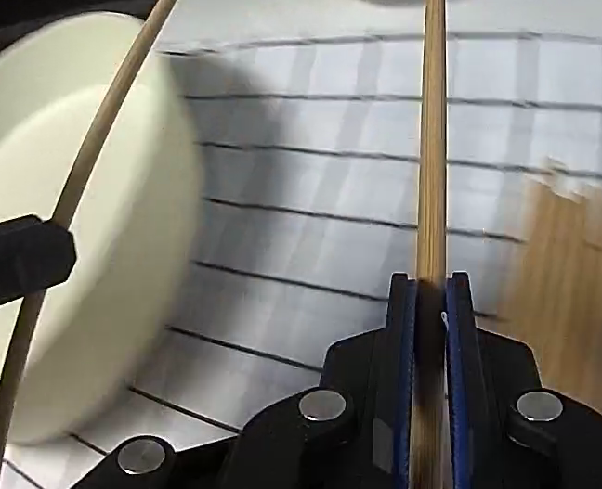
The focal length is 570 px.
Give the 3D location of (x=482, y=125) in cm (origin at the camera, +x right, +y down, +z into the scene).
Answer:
(9.4, -6.2, 28.3)

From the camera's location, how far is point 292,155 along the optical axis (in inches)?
12.82

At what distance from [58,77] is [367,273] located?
0.970ft

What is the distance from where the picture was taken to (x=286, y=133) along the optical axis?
33.5 cm

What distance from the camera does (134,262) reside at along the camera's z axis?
0.252m

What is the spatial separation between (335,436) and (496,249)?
0.193 m

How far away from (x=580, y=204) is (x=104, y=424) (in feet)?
0.873

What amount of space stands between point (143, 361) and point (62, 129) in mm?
200

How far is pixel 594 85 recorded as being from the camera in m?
0.255

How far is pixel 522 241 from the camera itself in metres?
0.244

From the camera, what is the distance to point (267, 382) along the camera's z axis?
26.2 cm

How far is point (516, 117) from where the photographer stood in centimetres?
27.6

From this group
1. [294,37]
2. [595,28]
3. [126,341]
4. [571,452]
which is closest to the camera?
[571,452]

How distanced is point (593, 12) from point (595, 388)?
0.236m

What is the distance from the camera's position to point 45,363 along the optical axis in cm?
22.8

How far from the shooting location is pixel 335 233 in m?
0.288

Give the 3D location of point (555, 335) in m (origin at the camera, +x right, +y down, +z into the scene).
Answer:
(0.102, 0.040, 0.217)

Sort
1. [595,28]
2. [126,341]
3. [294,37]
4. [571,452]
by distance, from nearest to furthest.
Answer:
[571,452]
[126,341]
[595,28]
[294,37]

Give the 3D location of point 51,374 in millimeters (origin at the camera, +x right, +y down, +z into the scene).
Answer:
(-113, 60, 235)

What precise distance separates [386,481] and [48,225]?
127 mm

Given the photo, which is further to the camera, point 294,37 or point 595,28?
point 294,37

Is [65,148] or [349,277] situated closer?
[349,277]

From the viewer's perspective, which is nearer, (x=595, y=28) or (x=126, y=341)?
(x=126, y=341)
